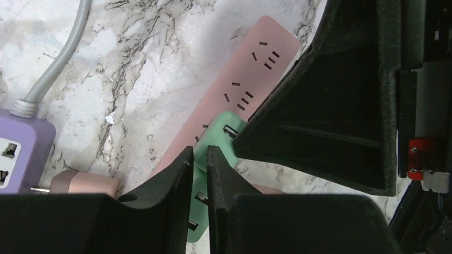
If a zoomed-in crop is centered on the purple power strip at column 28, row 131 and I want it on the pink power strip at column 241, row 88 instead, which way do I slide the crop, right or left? right
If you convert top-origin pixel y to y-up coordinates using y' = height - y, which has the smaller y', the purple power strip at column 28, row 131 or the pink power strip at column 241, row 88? the purple power strip
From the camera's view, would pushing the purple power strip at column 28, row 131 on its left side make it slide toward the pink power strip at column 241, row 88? yes
